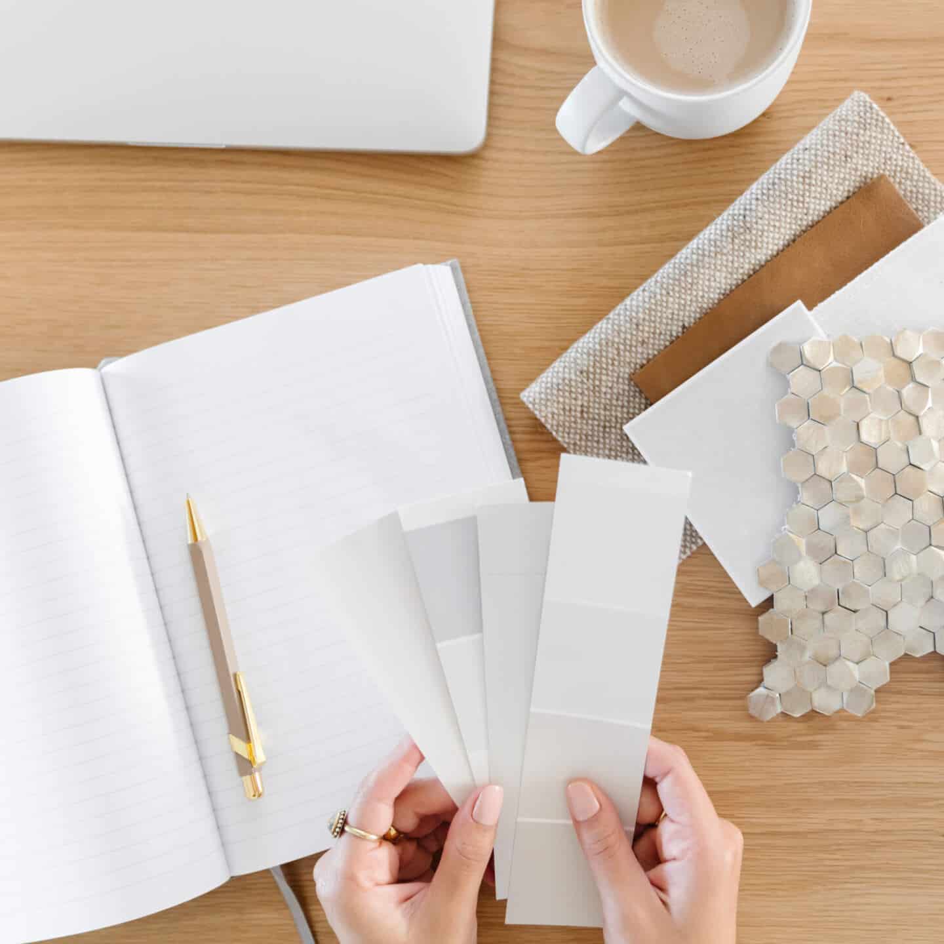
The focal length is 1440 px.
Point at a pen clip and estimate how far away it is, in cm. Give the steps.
Position in the image: (250, 727)
Endpoints: (239, 672), (254, 767)
Size in pixels = √((254 - 239)² + (767 - 672)²) = 96 px
True size ≈ 3.9 cm
Distance = focal length × true size / size in pixels = 1440 × 3.9 / 96 = 58.5 cm
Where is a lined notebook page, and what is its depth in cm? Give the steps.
Position in the image: (287, 497)
Endpoints: (240, 870), (334, 295)
Size in pixels = √((334 - 240)² + (870 - 295)²) = 583 px
True size ≈ 24.5 cm
Distance = focal length × true size / size in pixels = 1440 × 24.5 / 583 = 60.5 cm
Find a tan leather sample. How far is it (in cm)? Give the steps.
Position in the image: (788, 282)
Endpoints: (641, 387), (901, 200)
Size in pixels = √((901 - 641)² + (387 - 200)²) = 320 px
True size ≈ 13.0 cm
Distance = focal length × true size / size in pixels = 1440 × 13.0 / 320 = 58.5 cm
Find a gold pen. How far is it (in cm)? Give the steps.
Position in the image: (227, 659)
Endpoints: (187, 497), (257, 798)
Size in pixels = √((257 - 187)² + (798 - 497)²) = 309 px
True size ≈ 12.7 cm
Distance = focal length × true size / size in pixels = 1440 × 12.7 / 309 = 59.2 cm
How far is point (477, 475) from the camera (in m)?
0.60
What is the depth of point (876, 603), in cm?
57.4
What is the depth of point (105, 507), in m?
0.59
